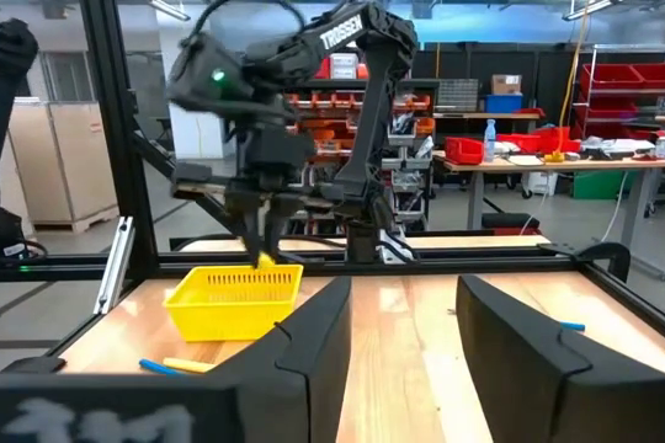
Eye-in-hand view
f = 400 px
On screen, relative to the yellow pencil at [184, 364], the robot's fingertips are higher.
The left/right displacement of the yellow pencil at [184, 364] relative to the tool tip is 0.208 meters to the left.
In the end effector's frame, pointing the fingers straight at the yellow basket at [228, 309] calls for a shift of 0.170 meters to the left and 0.198 meters down.
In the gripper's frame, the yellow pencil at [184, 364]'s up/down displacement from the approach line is 0.239 meters down.
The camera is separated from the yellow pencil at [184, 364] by 0.426 meters.
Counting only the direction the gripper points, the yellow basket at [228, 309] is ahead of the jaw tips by 0.294 meters.
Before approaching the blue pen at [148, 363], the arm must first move 0.248 meters to the left and 0.239 meters down.
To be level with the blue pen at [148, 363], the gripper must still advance 0.250 meters.
